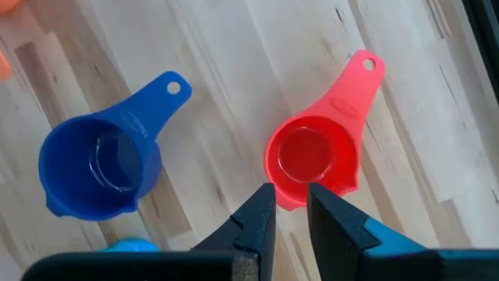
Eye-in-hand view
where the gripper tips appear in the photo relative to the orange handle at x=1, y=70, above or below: below
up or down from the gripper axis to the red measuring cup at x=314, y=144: down
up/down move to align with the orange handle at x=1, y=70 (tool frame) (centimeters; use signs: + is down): -3.5
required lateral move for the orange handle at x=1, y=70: left
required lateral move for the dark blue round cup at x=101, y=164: left
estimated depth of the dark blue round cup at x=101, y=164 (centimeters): 26.7
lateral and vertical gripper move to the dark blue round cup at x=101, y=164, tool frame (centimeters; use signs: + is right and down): [-17.3, 5.4]
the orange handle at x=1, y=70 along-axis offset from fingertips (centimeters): 14.4
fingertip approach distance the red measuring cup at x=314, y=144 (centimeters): 15.1
